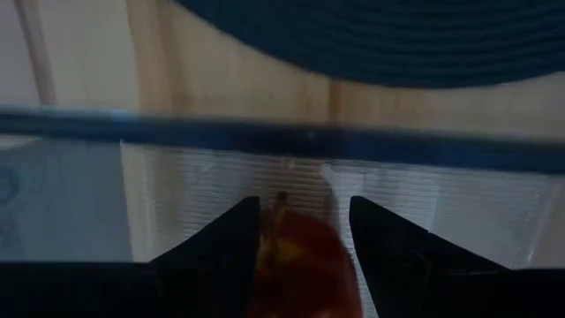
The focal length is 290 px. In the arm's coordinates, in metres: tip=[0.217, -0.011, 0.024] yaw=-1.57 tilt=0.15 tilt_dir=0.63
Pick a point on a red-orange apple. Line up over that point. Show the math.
Red-orange apple: pixel (305, 266)
Spot straight below the gripper: (311, 180)
Error right in the image ~ -0.002 m
Error up in the image ~ -0.024 m
Image right, in the arm's axes = (cos(yaw), sin(yaw)) = (cos(-1.57), sin(-1.57)) = (0.001, -1.000)
Image up, in the arm's axes = (-sin(yaw), cos(yaw)) = (1.000, 0.001)
Move = error right * image right + error up * image up = -0.002 * (0.001, -1.000) + (-0.024) * (1.000, 0.001) = (-0.024, 0.002) m
Target = tip + move = (0.217, -0.011) + (-0.024, 0.002) = (0.193, -0.009) m
Length of the move = sqrt((-0.024)**2 + 0.002**2) = 0.024 m
Lined up to begin with (within 0.02 m)? 0.024 >= 0.02, so no
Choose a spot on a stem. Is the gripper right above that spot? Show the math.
Stem: pixel (281, 201)
Spot straight below the gripper: (311, 180)
Error right in the image ~ -0.016 m
Error up in the image ~ -0.012 m
Image right, in the arm's axes = (cos(yaw), sin(yaw)) = (cos(-1.57), sin(-1.57)) = (0.001, -1.000)
Image up, in the arm's axes = (-sin(yaw), cos(yaw)) = (1.000, 0.001)
Move = error right * image right + error up * image up = -0.016 * (0.001, -1.000) + (-0.012) * (1.000, 0.001) = (-0.012, 0.016) m
Target = tip + move = (0.217, -0.011) + (-0.012, 0.016) = (0.205, 0.005) m
Length of the move = sqrt((-0.012)**2 + 0.016**2) = 0.02000 m
Lined up (within 0.02 m)? 0.02000 >= 0.02, so no
